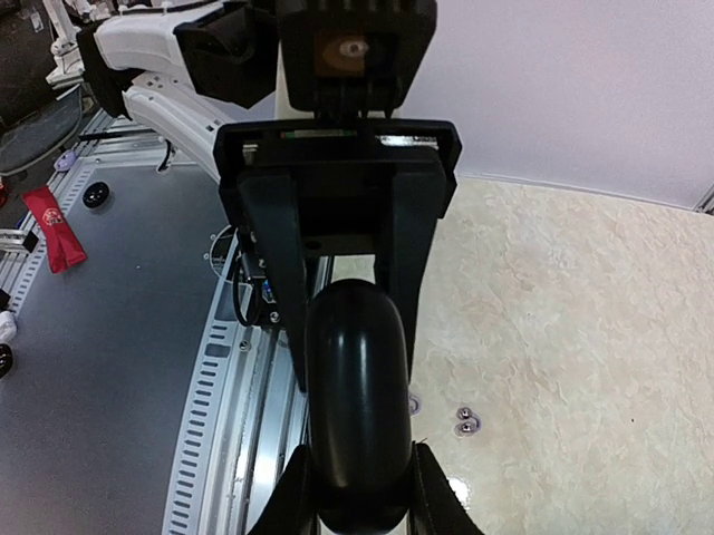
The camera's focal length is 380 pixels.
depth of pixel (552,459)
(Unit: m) 0.32 metres
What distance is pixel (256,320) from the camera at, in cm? 40 centimetres
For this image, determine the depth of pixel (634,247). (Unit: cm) 46 centimetres
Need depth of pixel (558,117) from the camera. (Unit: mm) 472 millimetres
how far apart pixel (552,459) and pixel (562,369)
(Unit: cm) 10 centimetres
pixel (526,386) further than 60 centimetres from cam no
